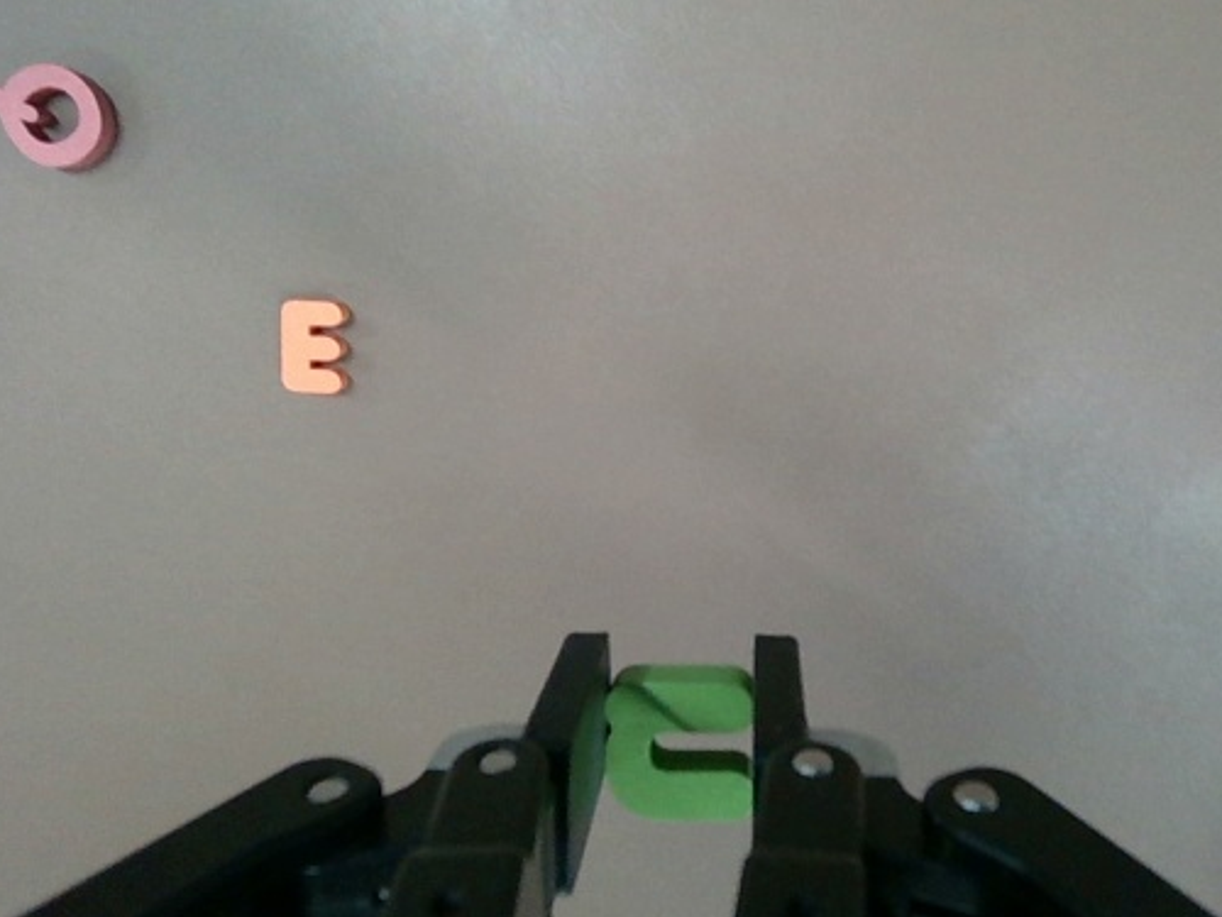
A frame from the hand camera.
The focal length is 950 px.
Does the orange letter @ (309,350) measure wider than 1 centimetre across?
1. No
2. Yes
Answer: 2
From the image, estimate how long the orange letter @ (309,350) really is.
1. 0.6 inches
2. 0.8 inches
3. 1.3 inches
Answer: 3
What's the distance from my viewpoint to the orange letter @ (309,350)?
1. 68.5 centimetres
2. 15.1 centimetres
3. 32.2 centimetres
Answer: 3
